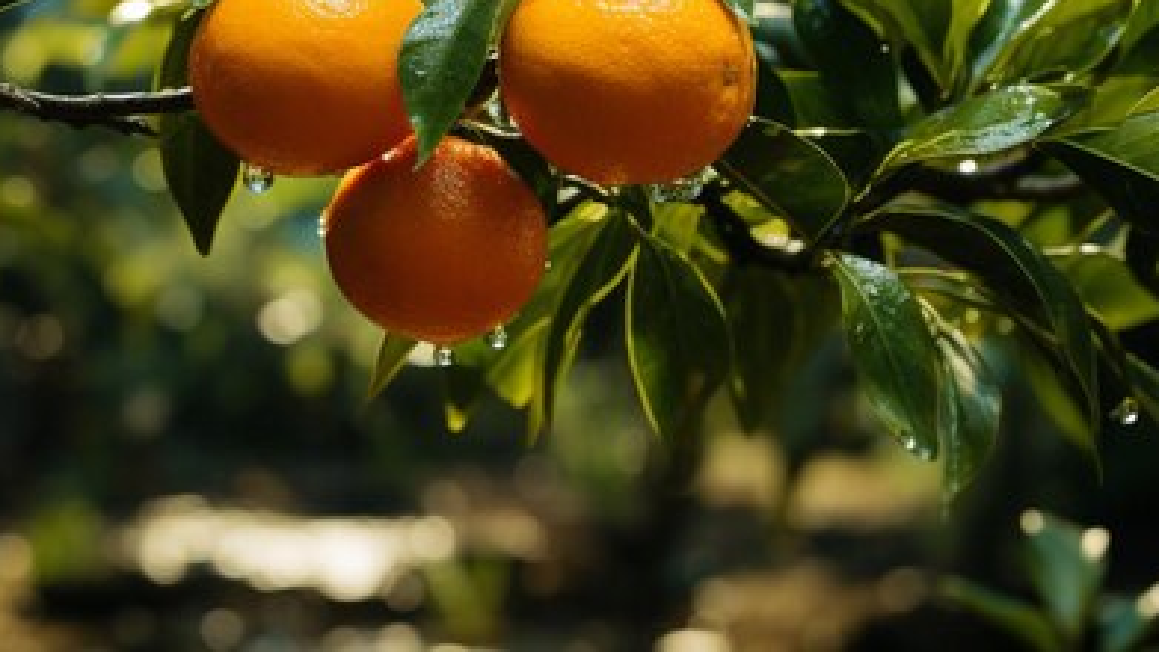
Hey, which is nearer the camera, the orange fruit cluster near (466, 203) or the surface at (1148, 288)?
The orange fruit cluster near (466, 203)

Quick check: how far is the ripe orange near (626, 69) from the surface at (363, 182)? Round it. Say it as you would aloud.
Ten centimetres

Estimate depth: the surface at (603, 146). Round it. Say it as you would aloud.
Sixty-six centimetres

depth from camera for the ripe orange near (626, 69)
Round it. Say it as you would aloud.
Sixty-five centimetres

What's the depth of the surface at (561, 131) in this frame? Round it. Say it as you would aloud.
Sixty-six centimetres

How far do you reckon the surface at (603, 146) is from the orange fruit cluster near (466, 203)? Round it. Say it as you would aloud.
Five centimetres

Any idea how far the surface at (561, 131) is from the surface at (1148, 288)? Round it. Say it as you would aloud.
Twenty-six centimetres

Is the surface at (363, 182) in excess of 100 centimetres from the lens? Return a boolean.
False

